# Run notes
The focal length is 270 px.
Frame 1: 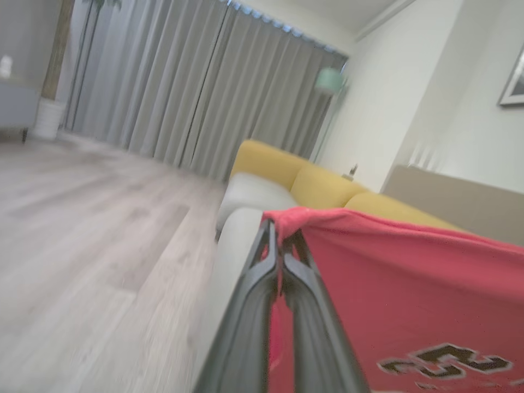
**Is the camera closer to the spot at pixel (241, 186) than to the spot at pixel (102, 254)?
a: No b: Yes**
a: No

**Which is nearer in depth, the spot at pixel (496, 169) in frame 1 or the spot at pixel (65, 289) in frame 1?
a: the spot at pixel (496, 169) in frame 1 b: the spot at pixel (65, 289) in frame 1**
b: the spot at pixel (65, 289) in frame 1

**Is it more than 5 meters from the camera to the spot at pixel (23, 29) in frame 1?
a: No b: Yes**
a: No

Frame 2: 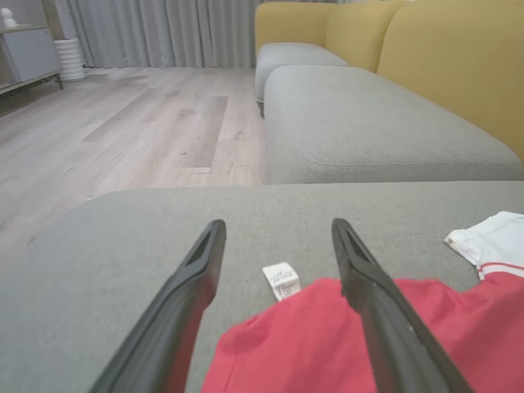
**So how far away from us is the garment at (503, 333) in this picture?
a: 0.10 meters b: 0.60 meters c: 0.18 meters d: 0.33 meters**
c: 0.18 meters

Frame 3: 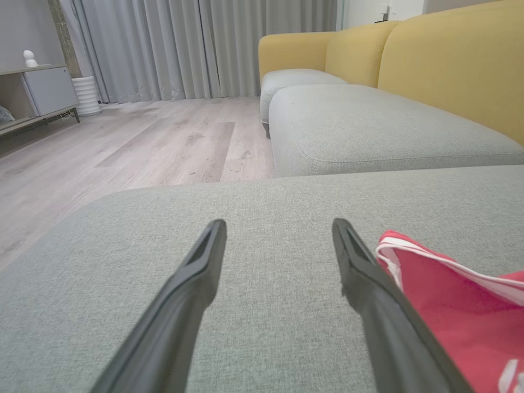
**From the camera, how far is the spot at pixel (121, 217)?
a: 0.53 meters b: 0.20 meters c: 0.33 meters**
c: 0.33 meters

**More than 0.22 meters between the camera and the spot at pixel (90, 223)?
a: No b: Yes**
b: Yes

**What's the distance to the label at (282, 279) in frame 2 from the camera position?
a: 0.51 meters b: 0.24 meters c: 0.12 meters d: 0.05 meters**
b: 0.24 meters

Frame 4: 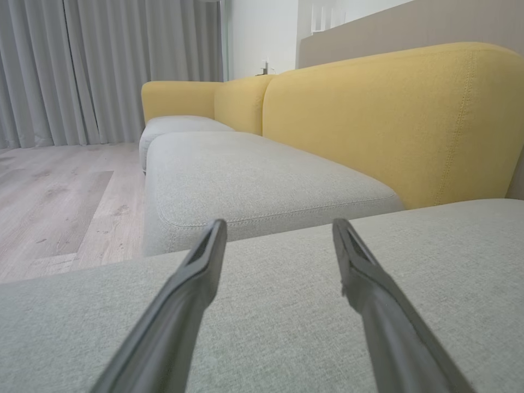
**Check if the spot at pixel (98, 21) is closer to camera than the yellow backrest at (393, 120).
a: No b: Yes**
a: No

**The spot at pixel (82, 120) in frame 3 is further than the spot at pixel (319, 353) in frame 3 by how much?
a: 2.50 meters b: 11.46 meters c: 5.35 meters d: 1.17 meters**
a: 2.50 meters

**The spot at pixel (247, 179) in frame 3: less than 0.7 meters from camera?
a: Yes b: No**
b: No

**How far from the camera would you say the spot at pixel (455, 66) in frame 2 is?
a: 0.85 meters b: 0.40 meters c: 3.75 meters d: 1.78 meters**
a: 0.85 meters

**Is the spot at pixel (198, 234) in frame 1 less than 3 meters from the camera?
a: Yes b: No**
a: Yes

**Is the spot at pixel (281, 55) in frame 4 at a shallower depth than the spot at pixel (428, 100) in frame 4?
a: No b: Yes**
a: No

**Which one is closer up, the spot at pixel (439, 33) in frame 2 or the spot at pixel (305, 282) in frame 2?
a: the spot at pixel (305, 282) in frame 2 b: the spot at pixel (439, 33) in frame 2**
a: the spot at pixel (305, 282) in frame 2

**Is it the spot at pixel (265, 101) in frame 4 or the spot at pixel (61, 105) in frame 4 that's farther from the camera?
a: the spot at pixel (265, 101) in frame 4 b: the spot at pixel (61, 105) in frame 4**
b: the spot at pixel (61, 105) in frame 4

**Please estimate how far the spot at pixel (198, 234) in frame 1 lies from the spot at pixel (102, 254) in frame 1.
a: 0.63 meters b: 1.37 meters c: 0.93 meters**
a: 0.63 meters

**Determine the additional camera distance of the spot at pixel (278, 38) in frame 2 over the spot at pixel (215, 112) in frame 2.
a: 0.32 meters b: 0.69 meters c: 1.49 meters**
b: 0.69 meters

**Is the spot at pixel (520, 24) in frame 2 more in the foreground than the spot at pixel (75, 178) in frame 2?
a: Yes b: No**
a: Yes

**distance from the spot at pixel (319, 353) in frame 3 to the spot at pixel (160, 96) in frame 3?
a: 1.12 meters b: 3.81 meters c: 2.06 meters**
b: 3.81 meters

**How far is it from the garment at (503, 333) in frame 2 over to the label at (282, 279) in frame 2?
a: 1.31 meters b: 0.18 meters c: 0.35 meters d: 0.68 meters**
b: 0.18 meters

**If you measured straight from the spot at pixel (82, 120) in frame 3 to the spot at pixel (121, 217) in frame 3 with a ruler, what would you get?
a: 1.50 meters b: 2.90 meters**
b: 2.90 meters

